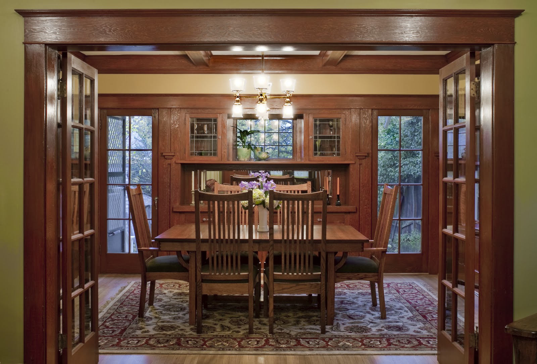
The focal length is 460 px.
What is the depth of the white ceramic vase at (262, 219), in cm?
405.1
